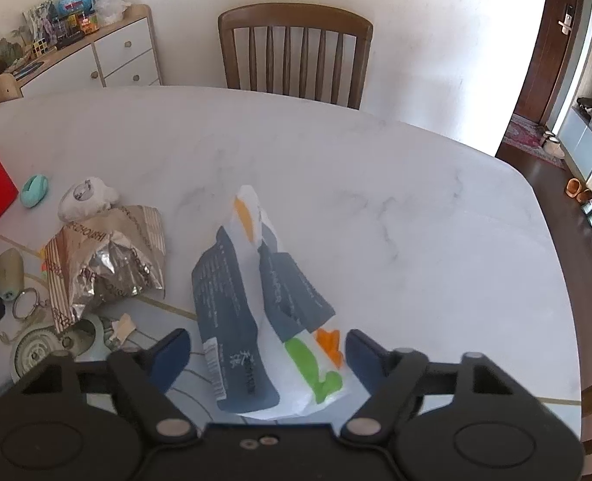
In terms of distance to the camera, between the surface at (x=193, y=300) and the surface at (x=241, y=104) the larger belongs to the surface at (x=241, y=104).
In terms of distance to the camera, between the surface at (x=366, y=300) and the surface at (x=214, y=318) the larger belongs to the surface at (x=366, y=300).
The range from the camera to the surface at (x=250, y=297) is 5.5 in.
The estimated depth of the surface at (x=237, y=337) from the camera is 5.6 in.
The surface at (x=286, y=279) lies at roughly 5.5 in from the camera.
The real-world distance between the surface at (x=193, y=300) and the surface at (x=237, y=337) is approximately 2.5 in.
